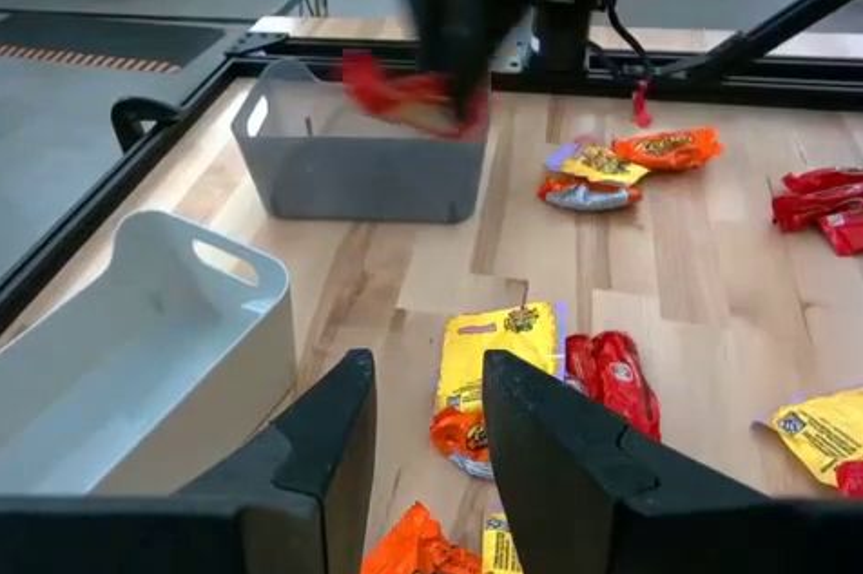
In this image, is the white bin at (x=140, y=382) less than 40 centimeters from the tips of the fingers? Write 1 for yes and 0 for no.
1
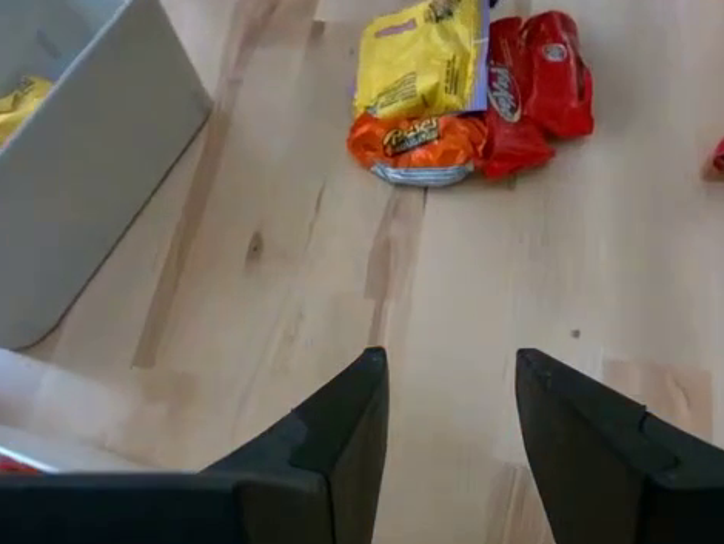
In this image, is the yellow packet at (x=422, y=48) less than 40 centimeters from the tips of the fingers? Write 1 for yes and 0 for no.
1
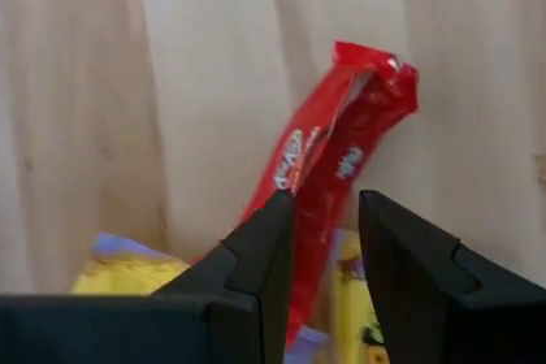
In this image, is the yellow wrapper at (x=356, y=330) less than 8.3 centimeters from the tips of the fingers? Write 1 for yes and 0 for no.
1
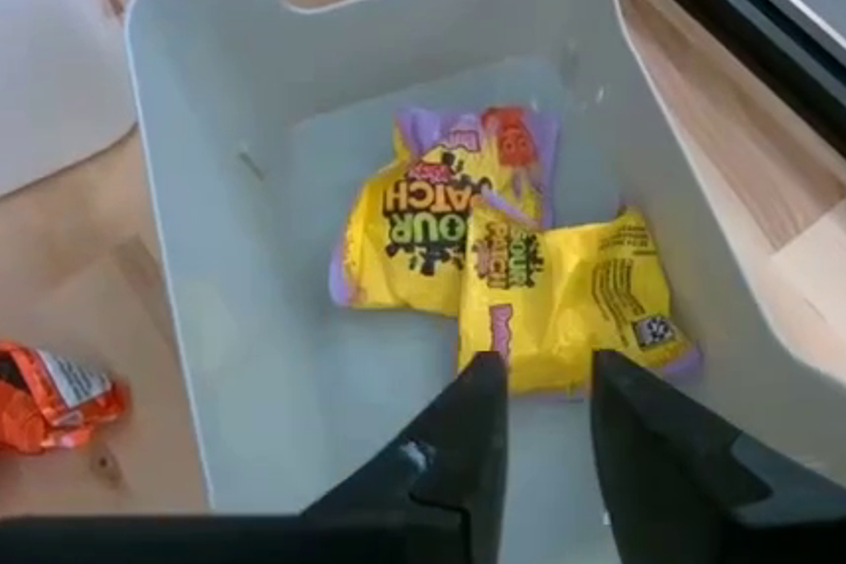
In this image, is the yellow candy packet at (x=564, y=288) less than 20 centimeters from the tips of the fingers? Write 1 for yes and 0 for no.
1
